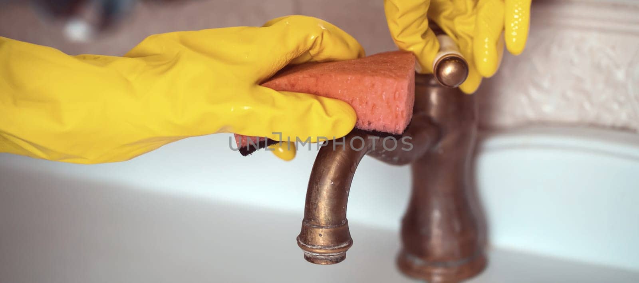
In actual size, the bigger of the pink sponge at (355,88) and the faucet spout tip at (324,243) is the pink sponge.
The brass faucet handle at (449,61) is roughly 1.8 centimetres across.
